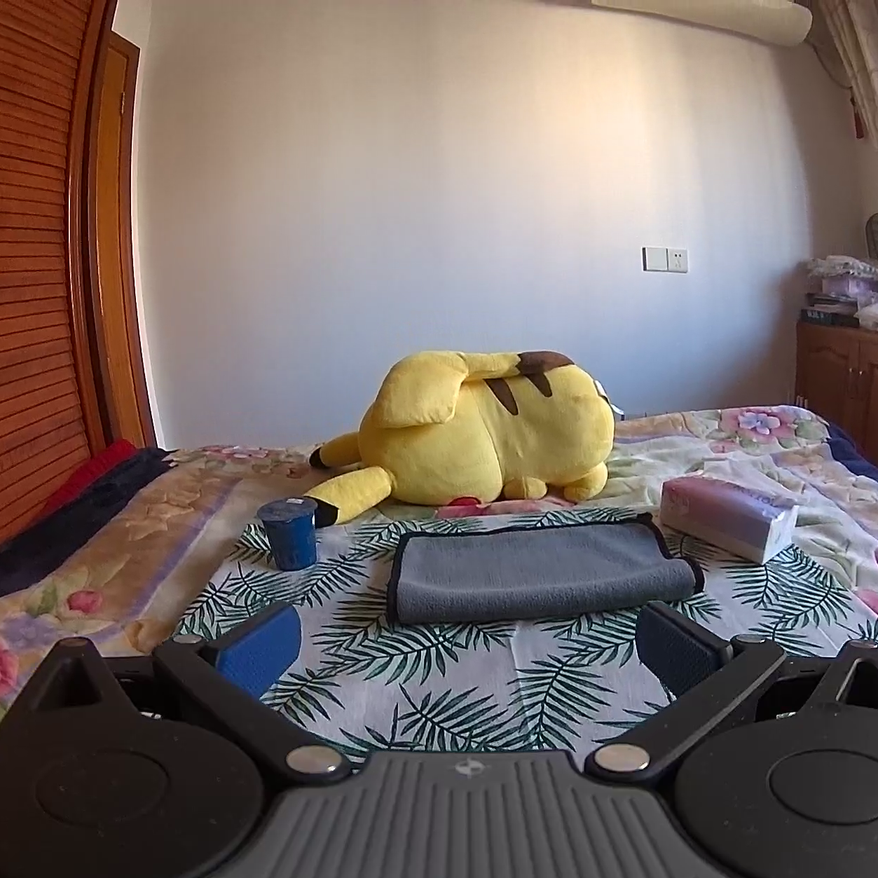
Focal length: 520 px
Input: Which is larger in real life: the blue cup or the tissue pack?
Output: The tissue pack
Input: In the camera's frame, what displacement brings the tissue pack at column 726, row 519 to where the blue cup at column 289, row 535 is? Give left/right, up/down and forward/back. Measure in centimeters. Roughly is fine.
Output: 48 centimeters left, then 2 centimeters down, then 0 centimeters back
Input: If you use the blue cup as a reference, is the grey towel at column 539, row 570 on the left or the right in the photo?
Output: Right
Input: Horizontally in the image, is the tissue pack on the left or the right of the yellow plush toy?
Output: Right
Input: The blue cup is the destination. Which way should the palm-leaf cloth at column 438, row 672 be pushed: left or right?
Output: Left
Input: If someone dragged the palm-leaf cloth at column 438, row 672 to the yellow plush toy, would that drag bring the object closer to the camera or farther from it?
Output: Farther
